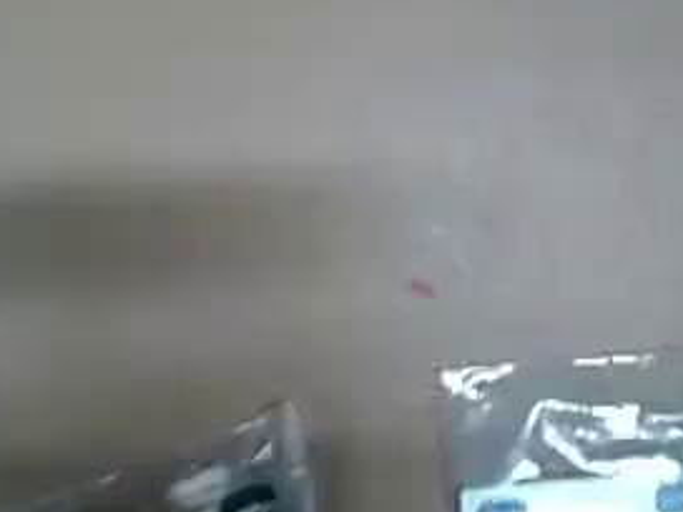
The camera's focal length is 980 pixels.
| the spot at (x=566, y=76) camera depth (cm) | 27 |
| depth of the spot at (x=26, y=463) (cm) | 27 |
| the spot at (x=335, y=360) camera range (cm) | 27 |
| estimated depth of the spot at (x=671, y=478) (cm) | 28 |
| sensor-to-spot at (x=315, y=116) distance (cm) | 27 |
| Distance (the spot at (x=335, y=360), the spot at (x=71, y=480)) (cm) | 8 |
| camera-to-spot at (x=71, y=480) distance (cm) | 27 |
